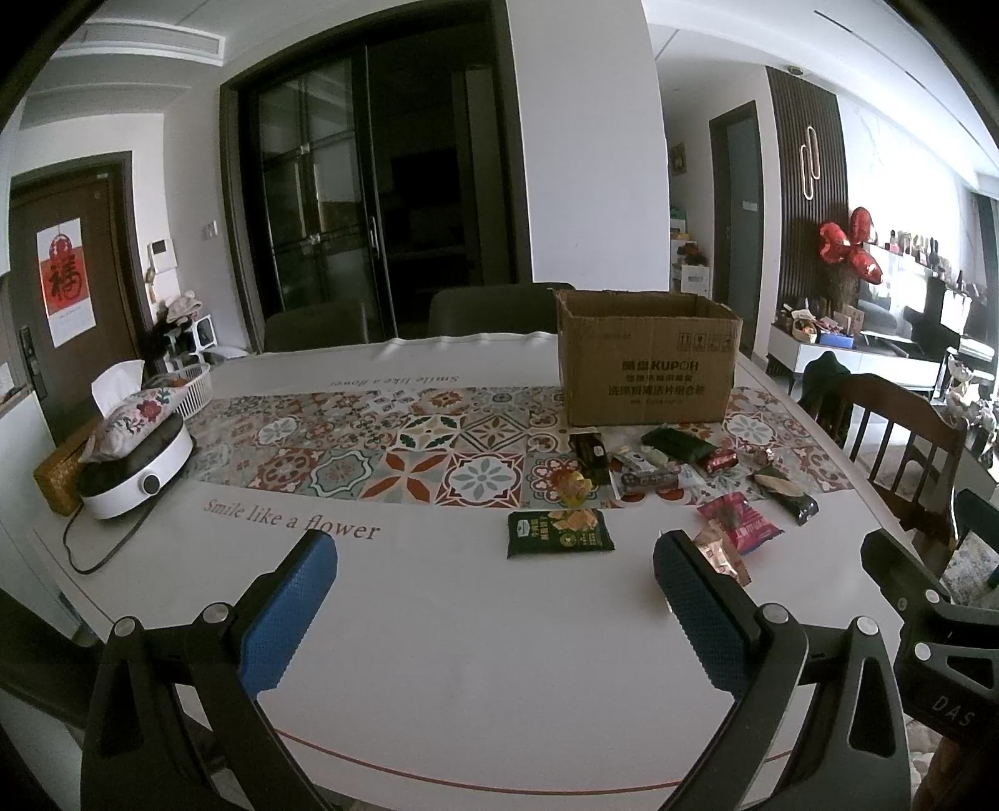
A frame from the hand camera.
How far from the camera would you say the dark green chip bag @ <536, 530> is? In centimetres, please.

In this image, the depth of the dark green chip bag @ <536, 530> is roughly 33.3 centimetres.

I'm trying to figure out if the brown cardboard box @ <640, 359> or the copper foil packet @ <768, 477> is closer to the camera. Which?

Between the brown cardboard box @ <640, 359> and the copper foil packet @ <768, 477>, the one that comes first in depth is the copper foil packet.

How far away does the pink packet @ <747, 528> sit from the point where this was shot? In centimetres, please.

Along the camera's viewing axis, the pink packet @ <747, 528> is 28.3 centimetres out.

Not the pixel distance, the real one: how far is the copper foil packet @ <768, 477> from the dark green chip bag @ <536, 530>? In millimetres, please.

distance from the copper foil packet @ <768, 477> to the dark green chip bag @ <536, 530> is roughly 273 millimetres

